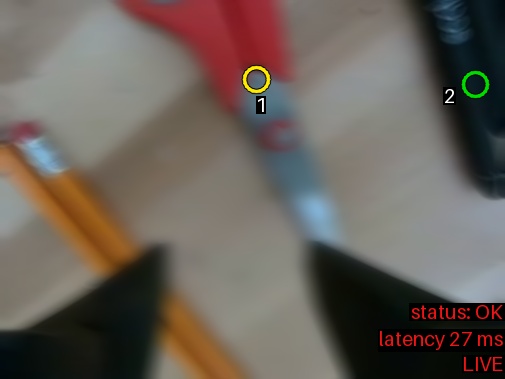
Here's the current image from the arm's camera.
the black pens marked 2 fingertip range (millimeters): 98
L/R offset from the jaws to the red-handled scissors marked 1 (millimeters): 7 to the right
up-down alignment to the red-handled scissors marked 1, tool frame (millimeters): 52 up
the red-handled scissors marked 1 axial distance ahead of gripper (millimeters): 19
